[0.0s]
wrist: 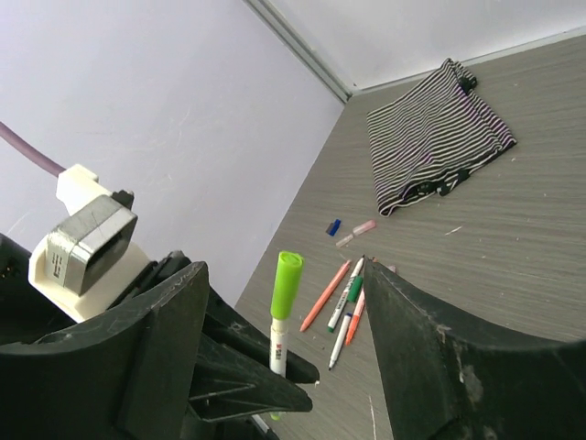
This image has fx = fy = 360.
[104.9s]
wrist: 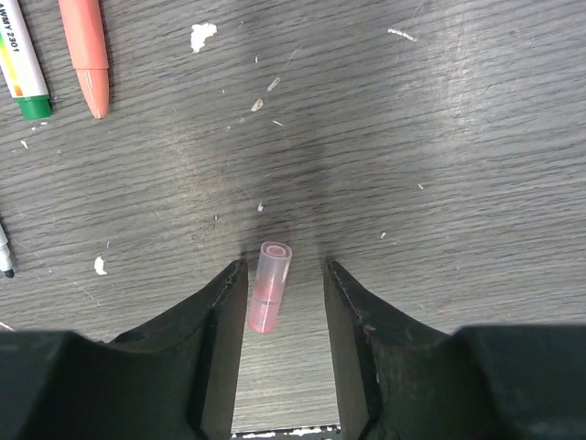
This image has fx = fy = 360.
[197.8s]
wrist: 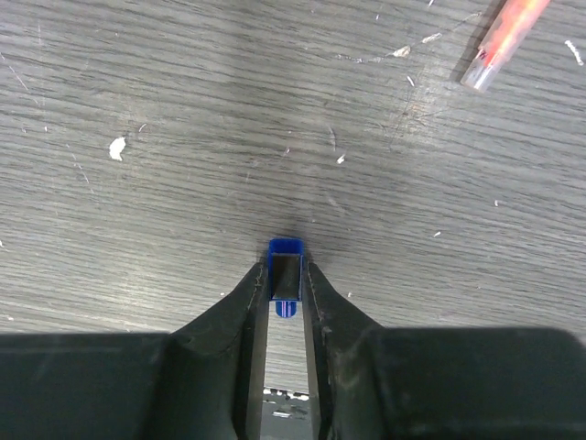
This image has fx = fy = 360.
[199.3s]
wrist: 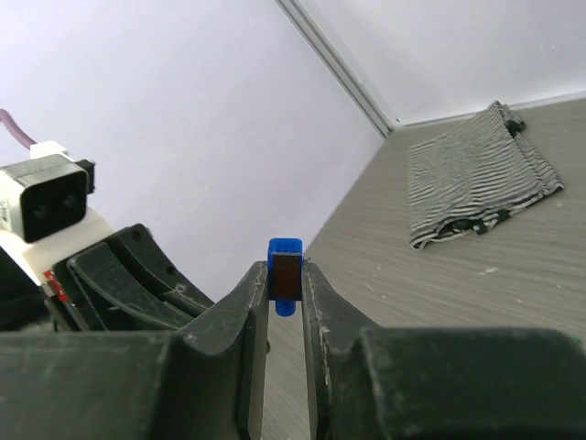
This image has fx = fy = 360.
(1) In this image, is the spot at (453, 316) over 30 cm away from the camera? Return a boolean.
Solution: true
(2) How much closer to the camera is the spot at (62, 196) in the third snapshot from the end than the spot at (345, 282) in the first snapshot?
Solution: 44.4 cm
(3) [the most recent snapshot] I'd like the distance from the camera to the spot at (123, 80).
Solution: ~68.3 cm
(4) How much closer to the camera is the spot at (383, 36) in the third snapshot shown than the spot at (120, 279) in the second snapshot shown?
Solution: 5.4 cm
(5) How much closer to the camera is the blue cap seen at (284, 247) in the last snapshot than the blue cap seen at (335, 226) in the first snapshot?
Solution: 53.6 cm
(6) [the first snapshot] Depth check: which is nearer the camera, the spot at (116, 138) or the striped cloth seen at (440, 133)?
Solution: the striped cloth seen at (440, 133)
